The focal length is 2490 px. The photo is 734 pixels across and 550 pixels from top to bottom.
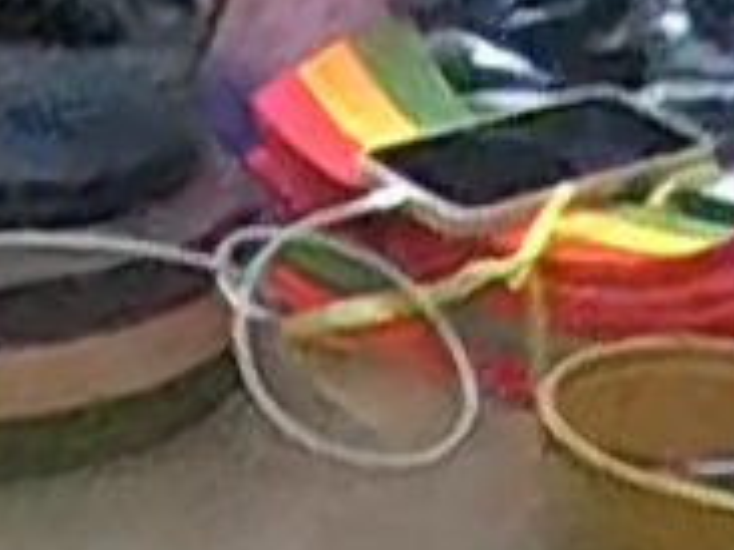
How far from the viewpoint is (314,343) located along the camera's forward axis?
39.82 inches

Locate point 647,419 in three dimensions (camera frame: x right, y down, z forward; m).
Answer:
(0.102, 0.052, 0.899)

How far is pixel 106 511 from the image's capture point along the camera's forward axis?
35.50 inches

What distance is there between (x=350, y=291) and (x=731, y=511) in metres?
0.24

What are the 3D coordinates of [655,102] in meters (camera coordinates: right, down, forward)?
(0.125, -0.075, 1.075)

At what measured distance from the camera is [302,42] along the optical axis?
1.04 meters

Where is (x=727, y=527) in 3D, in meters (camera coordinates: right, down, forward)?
(0.116, 0.082, 0.795)

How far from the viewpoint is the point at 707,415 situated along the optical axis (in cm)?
88.8

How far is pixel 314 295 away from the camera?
1033 mm

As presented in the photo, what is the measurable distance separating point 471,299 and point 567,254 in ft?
0.14

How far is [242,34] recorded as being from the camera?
1050 mm

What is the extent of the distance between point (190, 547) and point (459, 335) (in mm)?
145

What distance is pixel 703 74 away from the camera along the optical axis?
109.6 centimetres

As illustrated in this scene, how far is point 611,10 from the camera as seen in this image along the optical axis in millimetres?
1123

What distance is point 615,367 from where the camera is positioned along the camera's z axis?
899 millimetres
